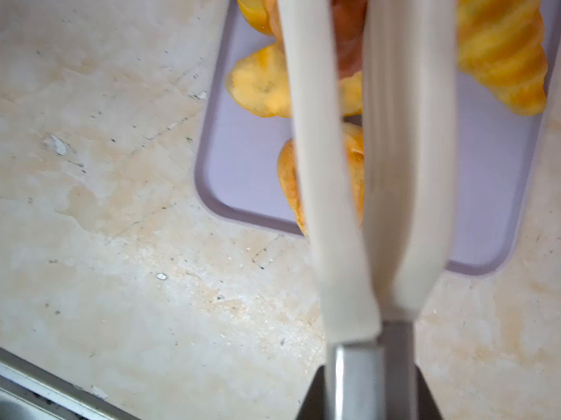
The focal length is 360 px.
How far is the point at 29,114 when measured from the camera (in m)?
0.333

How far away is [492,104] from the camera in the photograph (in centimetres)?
26.5

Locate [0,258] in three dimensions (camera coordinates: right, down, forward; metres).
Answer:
(-0.213, 0.034, 0.348)

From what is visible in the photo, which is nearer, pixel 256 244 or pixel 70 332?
pixel 256 244

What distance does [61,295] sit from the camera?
0.344 meters

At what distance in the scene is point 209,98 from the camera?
0.307m

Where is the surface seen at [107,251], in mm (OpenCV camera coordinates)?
(-132, 29, 334)

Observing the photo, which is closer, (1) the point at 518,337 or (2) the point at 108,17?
(1) the point at 518,337

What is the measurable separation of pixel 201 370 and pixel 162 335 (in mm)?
42

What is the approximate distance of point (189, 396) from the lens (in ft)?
1.102

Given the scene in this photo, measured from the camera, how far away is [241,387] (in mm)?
328

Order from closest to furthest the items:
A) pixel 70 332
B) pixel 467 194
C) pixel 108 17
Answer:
pixel 467 194 < pixel 108 17 < pixel 70 332

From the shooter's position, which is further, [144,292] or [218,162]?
[144,292]

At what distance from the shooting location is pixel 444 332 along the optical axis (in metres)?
0.295

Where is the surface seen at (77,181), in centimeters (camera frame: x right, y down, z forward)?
(-15.5, -2.3, 33.2)

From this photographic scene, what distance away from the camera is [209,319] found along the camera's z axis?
0.327 metres

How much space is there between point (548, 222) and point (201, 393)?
32.4 cm

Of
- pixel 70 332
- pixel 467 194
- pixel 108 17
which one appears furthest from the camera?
pixel 70 332

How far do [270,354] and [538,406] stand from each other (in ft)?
0.782

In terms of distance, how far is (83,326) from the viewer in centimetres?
34.3

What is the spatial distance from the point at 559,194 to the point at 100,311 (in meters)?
0.394

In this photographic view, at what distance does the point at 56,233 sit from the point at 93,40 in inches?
5.80

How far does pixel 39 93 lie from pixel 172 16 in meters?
0.118
